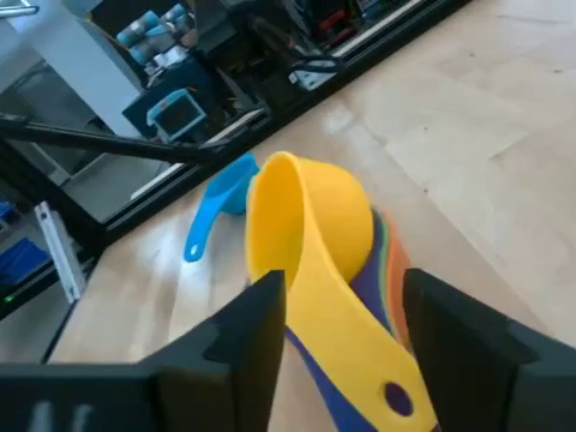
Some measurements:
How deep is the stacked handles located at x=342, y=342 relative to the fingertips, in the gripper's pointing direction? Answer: 6 mm.
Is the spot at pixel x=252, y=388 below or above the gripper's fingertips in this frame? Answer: Below.
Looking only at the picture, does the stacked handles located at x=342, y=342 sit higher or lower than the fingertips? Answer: Lower.
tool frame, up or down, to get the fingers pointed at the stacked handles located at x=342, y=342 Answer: Down.
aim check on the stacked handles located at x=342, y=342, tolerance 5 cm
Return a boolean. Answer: True
